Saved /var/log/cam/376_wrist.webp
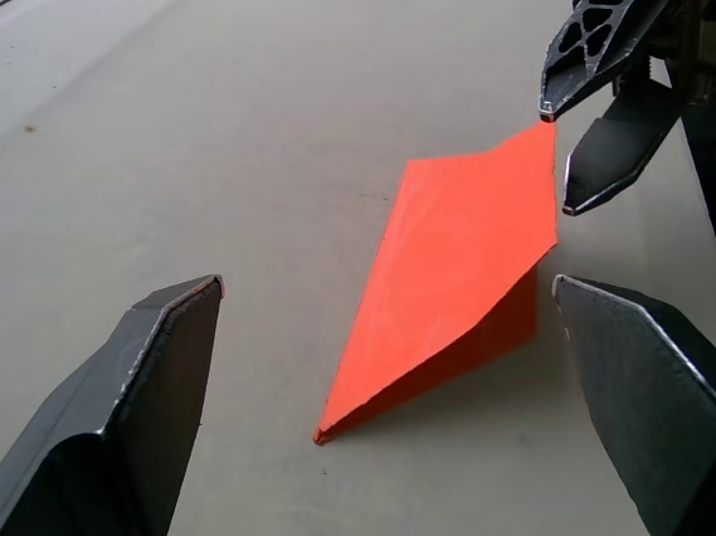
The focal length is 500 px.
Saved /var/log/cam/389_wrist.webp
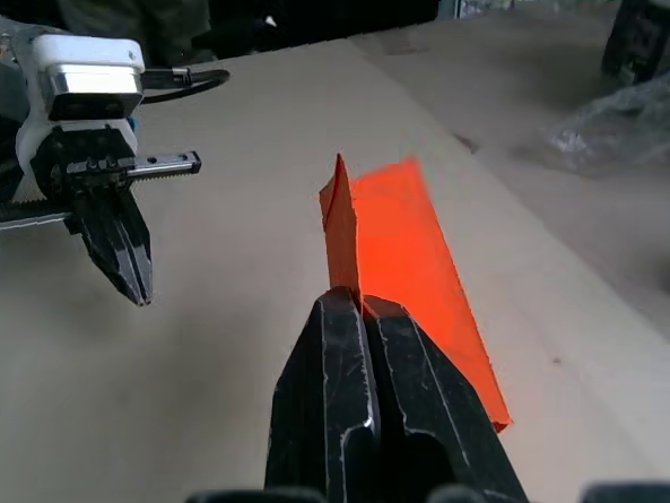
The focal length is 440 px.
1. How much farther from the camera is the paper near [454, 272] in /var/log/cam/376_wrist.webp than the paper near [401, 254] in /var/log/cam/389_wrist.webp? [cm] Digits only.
4.7
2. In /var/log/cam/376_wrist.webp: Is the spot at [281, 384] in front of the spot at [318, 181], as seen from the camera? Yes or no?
yes
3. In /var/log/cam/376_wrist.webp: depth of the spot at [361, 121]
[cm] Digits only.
25.6
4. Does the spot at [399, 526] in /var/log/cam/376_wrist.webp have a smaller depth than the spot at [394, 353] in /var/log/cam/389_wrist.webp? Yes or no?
no
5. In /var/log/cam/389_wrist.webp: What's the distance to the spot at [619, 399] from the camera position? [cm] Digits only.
19.7
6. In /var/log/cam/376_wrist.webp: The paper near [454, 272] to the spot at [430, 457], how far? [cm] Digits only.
6.8
